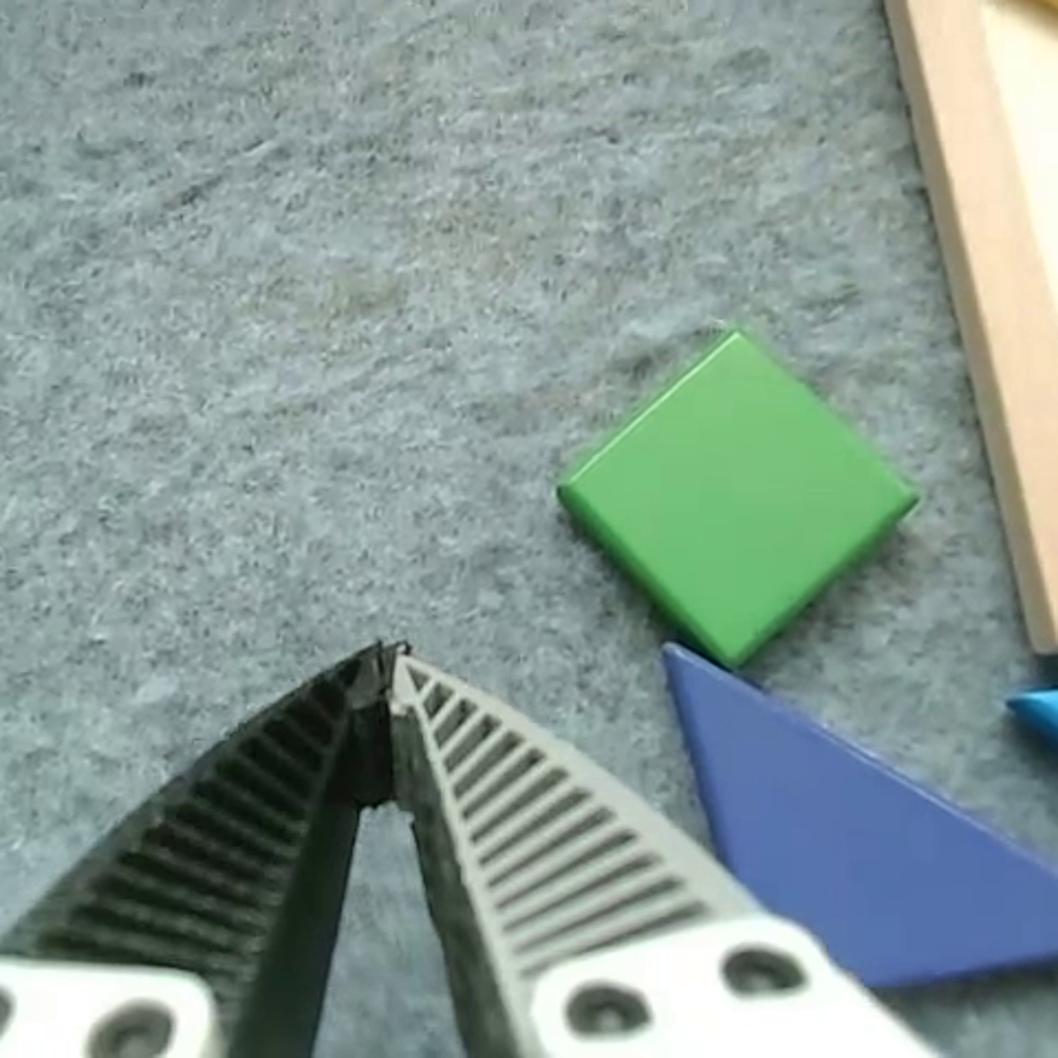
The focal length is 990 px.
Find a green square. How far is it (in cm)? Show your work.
Pixel: (739, 492)
Opposite edges: (639, 586), (829, 409)
Apparent span = √((829 - 639)² + (586 - 409)²) = 260 px
Physical span ≈ 3.6 cm
Distance from the camera = focal length × physical span / apparent span = 990 × 3.6 / 260 = 13.7 cm
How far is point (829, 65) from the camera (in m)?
0.158
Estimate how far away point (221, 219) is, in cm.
17.1
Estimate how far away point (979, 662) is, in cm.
13.5
